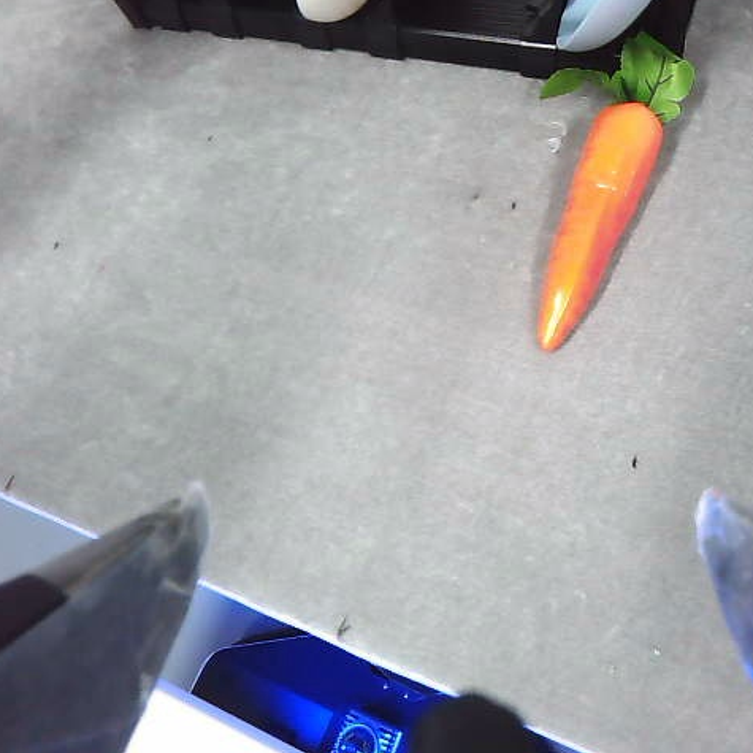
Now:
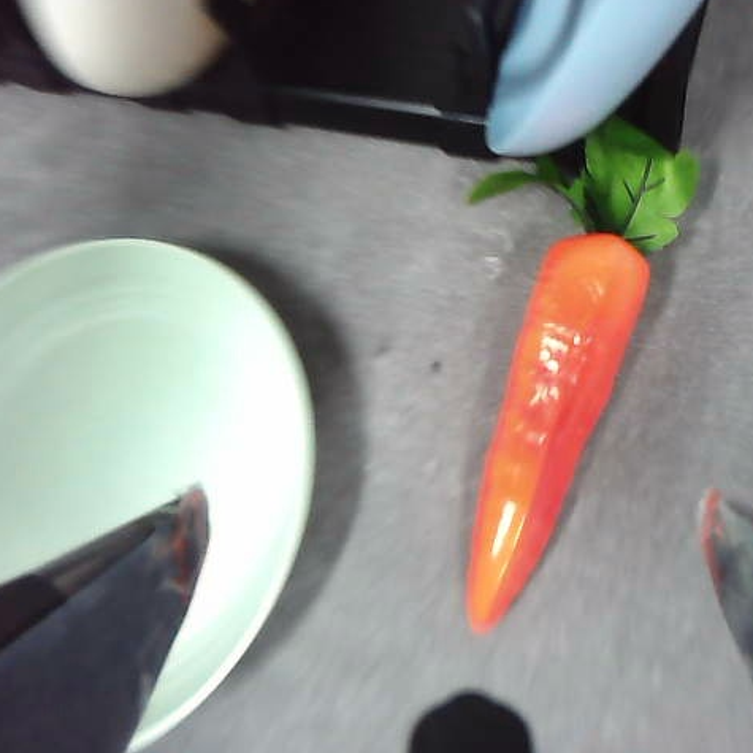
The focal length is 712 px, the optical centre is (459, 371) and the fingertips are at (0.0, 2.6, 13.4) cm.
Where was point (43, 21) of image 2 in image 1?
out of view
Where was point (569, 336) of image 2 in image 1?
[609, 168]
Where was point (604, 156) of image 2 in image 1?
[633, 64]
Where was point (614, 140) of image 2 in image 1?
[641, 46]
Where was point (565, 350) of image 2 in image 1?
[605, 177]
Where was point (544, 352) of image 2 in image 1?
[592, 179]
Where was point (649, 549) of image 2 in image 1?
[657, 305]
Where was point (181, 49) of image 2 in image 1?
out of view
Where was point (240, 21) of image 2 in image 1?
out of view
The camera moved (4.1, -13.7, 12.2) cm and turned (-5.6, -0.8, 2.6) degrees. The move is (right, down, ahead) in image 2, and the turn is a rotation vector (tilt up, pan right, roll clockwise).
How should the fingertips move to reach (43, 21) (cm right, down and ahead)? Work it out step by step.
In image 1: out of view, so can't triangulate
Depth: about 22.1 cm
Right of the camera = (x - centre x) * depth / focal length = (43 - 459) * 22.1 / 712 = -12.9 cm
Down from the camera = (y - centre y) * depth / focal length = (21 - 371) * 22.1 / 712 = -10.9 cm
From the fingertips = (right, down, depth) - fingertips = (-12.9, -10.9, 22.1) - (0.0, 2.6, 13.4) = (-12.9, -13.5, 8.7) cm
Between the fingers? no
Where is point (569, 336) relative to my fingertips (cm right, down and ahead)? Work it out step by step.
In image 1: (609, 168)
Lens distortion: small
Without the rotation = (609, 168) rotated by (5.6, 0.8, -2.6) degrees = (613, 82)
Parallax in y = 82 - 336 = -254 px
Pixels from centre = 82 - 371 = -289 px
Depth = (focal length * move down - pixels from centre * move ahead) / parallax = (712 * (-13.7) - (-289) * 12.2) / (-254) = (-9754.4 - (-3525.8)) / (-254) = -6228.6 / (-254) = 24.5 cm
Right of the camera = (x - centre x) * depth / focal length = (569 - 459) * 24.5 / 712 = 3.8 cm
Down from the camera = (y - centre y) * depth / focal length = (336 - 371) * 24.5 / 712 = -1.2 cm
From the fingertips = (right, down, depth) - fingertips = (3.8, -1.2, 24.5) - (0.0, 2.6, 13.4) = (3.8, -3.8, 11.1) cm
Between the fingers? no
